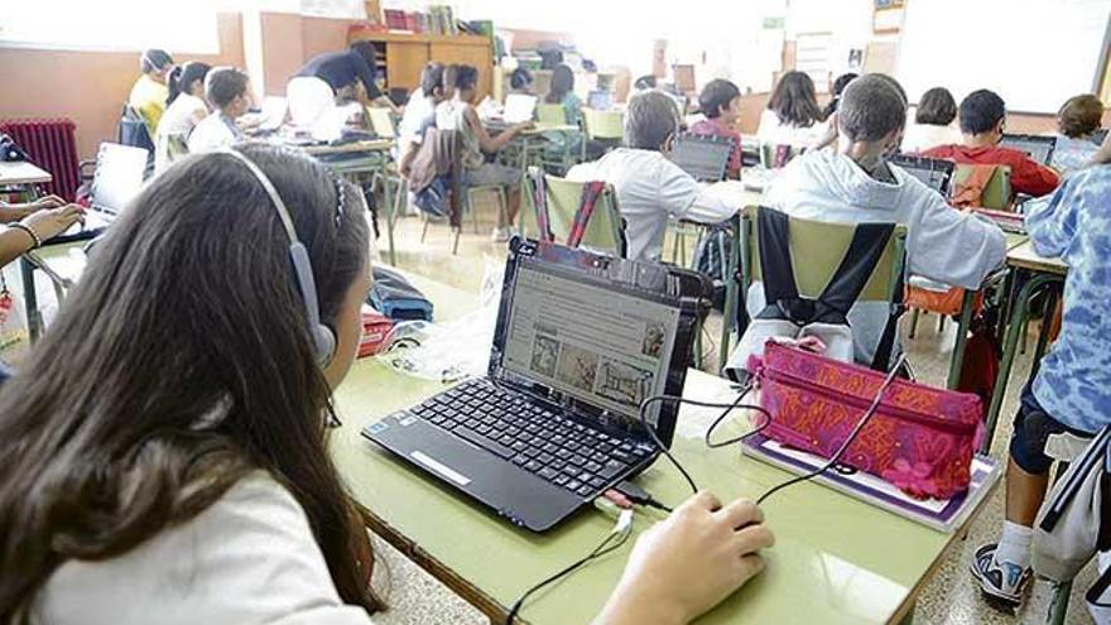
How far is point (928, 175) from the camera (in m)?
2.803
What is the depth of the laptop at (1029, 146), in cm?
385.4
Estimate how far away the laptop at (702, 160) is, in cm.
374.0
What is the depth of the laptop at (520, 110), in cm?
632.4
